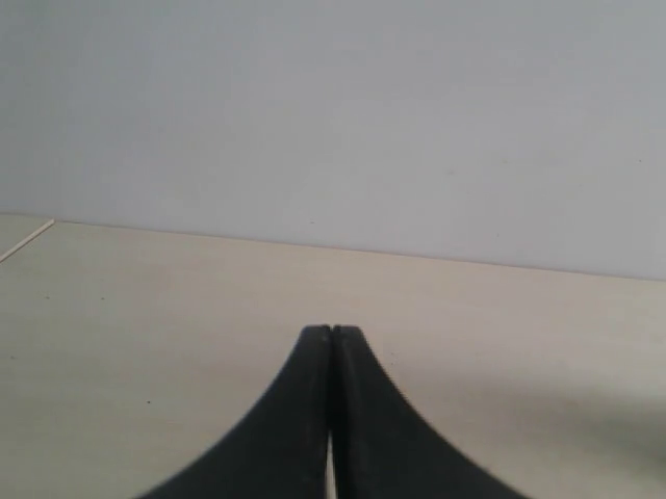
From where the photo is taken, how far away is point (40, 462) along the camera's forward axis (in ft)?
1.154

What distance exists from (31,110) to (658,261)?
2.717ft

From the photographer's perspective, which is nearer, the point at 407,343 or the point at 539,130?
the point at 407,343

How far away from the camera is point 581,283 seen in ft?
2.182

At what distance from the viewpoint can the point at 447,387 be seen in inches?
17.91

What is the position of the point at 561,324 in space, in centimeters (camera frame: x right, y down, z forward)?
(25.3, 10.8, 56.7)

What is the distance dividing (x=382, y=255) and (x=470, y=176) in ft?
0.507

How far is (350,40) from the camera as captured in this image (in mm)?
581

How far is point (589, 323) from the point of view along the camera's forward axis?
57.5 centimetres

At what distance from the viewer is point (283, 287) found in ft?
1.940

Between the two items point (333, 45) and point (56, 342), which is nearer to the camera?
point (56, 342)

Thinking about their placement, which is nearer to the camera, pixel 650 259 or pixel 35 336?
pixel 35 336

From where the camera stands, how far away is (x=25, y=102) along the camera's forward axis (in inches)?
24.97

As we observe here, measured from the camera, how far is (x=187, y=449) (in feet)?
1.217

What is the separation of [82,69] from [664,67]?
667mm

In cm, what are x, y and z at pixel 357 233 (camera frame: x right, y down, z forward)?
(3.6, 0.9, 69.3)

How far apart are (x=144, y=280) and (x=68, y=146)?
0.219m

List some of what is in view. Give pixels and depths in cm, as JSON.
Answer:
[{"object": "grey wall", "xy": [334, 115], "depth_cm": 62.2}]
